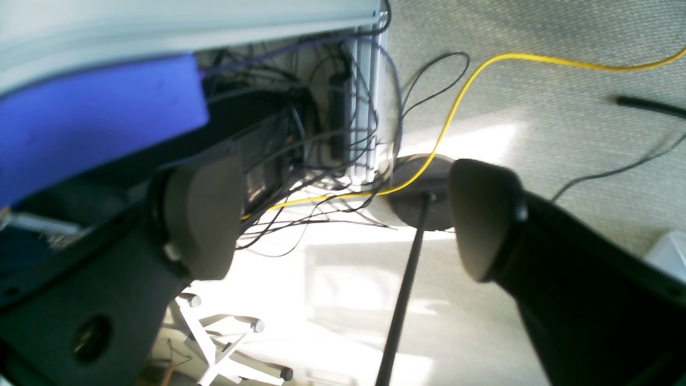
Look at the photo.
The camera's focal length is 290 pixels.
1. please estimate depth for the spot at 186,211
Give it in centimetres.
It's about 6.8 centimetres away.
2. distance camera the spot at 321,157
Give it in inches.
Depth: 29.5 inches.
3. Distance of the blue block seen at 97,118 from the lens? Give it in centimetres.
14.0 centimetres, roughly.
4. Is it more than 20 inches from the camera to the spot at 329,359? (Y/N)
Y.
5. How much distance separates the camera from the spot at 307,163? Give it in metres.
I'd estimate 0.743 metres.
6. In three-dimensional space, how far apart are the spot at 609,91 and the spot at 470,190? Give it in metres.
Just about 0.642 metres.
